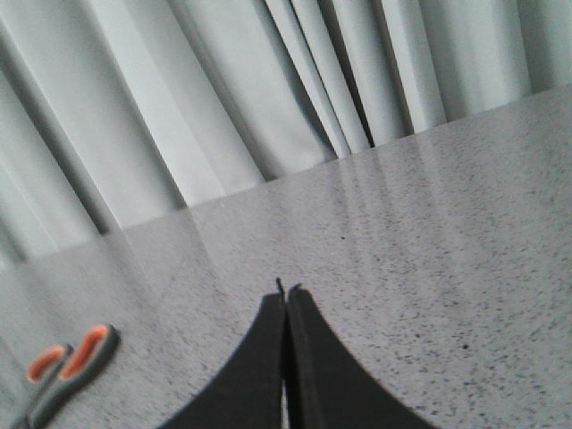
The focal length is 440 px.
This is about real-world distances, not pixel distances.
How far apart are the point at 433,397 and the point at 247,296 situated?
0.185 meters

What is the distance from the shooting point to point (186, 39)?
24.36 inches

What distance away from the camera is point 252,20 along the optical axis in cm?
60.6

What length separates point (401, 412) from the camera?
63mm

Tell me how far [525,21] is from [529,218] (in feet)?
1.277

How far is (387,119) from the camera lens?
0.631m

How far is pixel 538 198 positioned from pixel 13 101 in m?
0.700

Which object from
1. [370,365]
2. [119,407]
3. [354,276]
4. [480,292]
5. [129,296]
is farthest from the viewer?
[129,296]

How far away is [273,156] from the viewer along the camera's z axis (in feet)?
2.267

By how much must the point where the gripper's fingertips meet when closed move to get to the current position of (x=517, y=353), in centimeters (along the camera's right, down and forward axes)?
(11.0, 4.0, 9.7)

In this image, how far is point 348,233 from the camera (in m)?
0.401

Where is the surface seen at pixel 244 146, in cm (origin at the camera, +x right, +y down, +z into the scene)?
(-6.9, -9.0, 66.8)

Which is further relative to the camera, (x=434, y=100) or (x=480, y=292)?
(x=434, y=100)

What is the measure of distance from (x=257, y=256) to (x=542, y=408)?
28.2cm

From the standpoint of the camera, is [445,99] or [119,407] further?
[445,99]

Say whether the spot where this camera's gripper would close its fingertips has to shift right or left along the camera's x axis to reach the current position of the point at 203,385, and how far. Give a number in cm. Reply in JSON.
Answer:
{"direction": "left", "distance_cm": 5.5}

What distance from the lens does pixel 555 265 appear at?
0.859 ft

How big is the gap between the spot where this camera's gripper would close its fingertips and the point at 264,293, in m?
0.242

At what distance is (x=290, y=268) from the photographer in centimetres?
37.9

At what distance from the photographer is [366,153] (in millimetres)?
607

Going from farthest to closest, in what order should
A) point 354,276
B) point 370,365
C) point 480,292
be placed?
1. point 354,276
2. point 480,292
3. point 370,365

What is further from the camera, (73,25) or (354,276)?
(73,25)

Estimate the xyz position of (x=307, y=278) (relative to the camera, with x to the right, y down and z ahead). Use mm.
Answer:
(15, 59, 352)

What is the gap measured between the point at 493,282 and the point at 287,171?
460 millimetres

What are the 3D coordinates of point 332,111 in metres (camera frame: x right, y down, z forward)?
(0.062, -0.136, 0.634)

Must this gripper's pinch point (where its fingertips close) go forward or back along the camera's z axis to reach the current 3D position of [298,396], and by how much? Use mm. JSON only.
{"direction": "back", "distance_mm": 44}

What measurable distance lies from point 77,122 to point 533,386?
654mm
